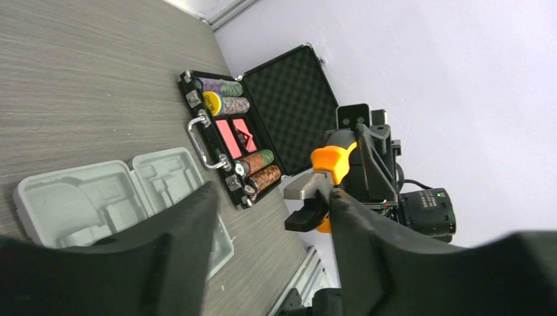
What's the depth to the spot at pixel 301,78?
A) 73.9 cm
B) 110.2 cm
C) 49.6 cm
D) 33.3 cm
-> A)
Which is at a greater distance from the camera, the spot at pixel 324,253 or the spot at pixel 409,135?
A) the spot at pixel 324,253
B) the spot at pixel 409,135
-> A)
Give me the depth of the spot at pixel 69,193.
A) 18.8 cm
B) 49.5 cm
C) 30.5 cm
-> C)
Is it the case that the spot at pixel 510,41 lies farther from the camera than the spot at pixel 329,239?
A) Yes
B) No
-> B)
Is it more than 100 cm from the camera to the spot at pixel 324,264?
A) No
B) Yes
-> A)
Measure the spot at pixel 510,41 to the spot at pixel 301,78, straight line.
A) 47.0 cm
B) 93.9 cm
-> A)
